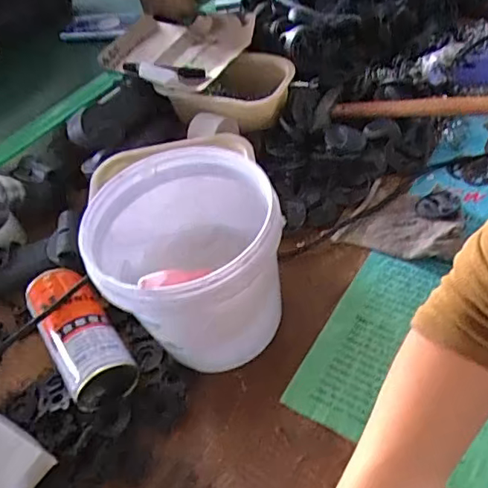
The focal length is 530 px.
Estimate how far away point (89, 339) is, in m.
0.541
